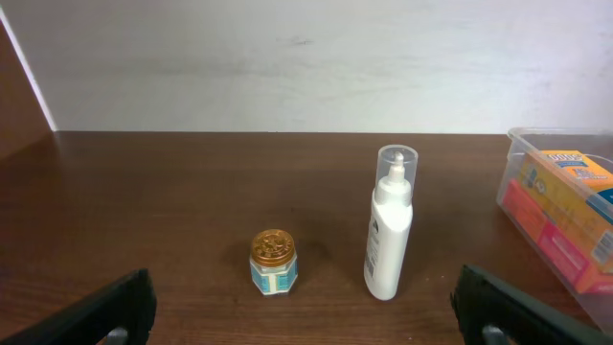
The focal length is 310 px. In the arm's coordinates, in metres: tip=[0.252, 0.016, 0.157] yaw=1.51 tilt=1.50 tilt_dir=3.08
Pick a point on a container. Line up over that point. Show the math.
Container: pixel (554, 199)
Going straight down, the gripper lands: below the picture
Gap right in the picture ≈ 0.253 m
Gap up in the picture ≈ 0.193 m
Picture right, in the arm's axes = (cos(yaw), sin(yaw)) = (cos(1.51), sin(1.51)) = (0.061, 0.998)
Picture up, in the arm's axes = (-sin(yaw), cos(yaw)) = (-0.998, 0.061)
Move = gap right × picture right + gap up × picture up = 0.253 × (0.061, 0.998) + 0.193 × (-0.998, 0.061) = (-0.177, 0.264) m
New position = tip + move = (0.252, 0.016) + (-0.177, 0.264) = (0.075, 0.280) m
Distance to move = √((-0.177)² + 0.264²) = 0.318 m
Lined up already (within 0.02 m)? 0.318 ≥ 0.02, so no
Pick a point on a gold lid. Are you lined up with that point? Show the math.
Gold lid: pixel (273, 249)
Going straight down, the gripper lands: below the picture
Gap right in the picture ≈ -0.029 m
Gap up in the picture ≈ 0.138 m
Picture right, in the arm's axes = (cos(yaw), sin(yaw)) = (cos(1.51), sin(1.51)) = (0.061, 0.998)
Picture up, in the arm's axes = (-sin(yaw), cos(yaw)) = (-0.998, 0.061)
Move = gap right × picture right + gap up × picture up = -0.029 × (0.061, 0.998) + 0.138 × (-0.998, 0.061) = (-0.139, -0.021) m
New position = tip + move = (0.252, 0.016) + (-0.139, -0.021) = (0.113, -0.005) m
Distance to move = √((-0.139)² + (-0.021)²) = 0.141 m
Lined up (within 0.02 m)? 0.141 ≥ 0.02, so no
